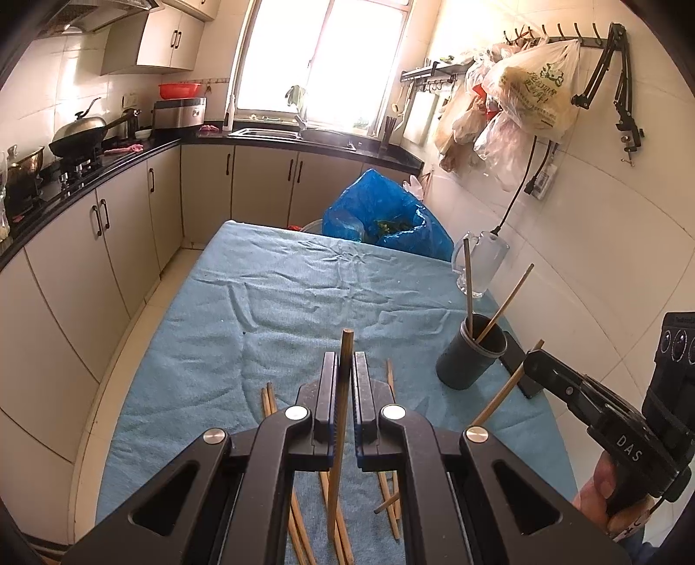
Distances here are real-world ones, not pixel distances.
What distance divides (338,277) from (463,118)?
0.85m

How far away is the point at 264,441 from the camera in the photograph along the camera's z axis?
66 mm

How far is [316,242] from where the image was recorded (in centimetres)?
62.4

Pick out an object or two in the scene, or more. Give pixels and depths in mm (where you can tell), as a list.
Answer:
- blue plastic bag (383, 225): 944 mm
- dark grey holder cup (470, 357): 342 mm
- blue cloth (278, 304): 438 mm
- wooden chopstick (340, 429)

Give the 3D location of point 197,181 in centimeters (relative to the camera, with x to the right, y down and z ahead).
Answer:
(-89.7, -66.2, 134.6)

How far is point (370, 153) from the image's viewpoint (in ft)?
4.87

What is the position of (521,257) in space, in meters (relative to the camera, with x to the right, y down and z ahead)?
(0.524, -0.099, 0.668)

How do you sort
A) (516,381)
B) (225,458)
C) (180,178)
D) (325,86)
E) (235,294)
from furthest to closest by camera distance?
(325,86) > (180,178) > (235,294) > (516,381) > (225,458)

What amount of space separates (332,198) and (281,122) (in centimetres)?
81.4

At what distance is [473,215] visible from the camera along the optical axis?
923mm

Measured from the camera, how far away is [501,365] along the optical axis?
44.9cm

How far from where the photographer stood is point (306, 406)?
8.7cm

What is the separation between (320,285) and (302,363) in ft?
0.61

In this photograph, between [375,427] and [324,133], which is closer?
[375,427]

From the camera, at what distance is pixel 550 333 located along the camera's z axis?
531 millimetres

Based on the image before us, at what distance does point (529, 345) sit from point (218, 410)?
2.414ft

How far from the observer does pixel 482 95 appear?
641 millimetres

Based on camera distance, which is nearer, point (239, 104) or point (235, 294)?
point (235, 294)
